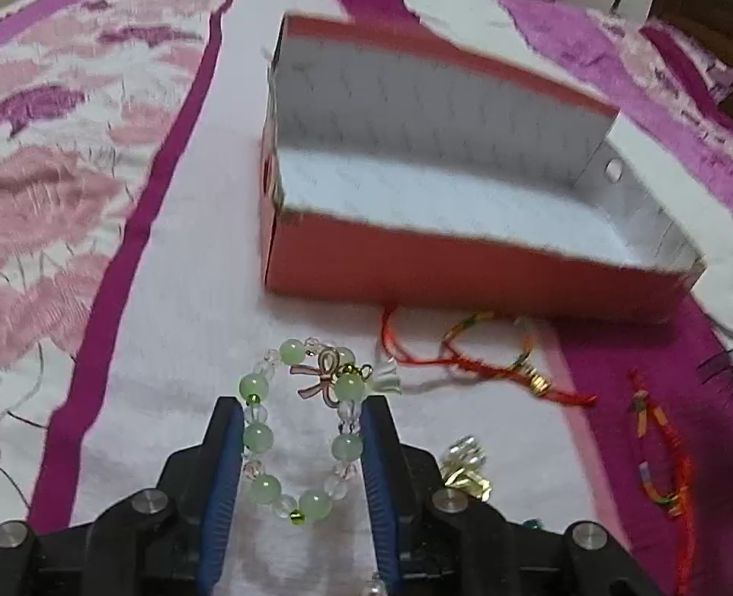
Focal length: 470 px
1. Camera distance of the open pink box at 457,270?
From the lens, the open pink box at 457,270 is about 0.203 metres away.
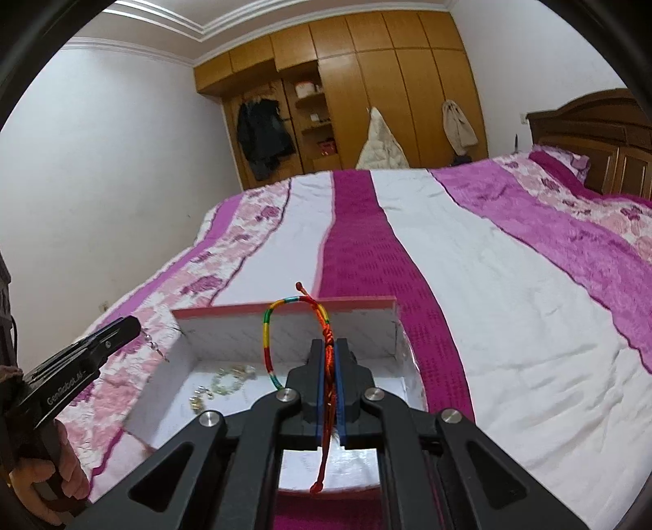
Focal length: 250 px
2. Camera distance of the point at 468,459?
From the lens, the point at 468,459 is about 0.046 metres away.
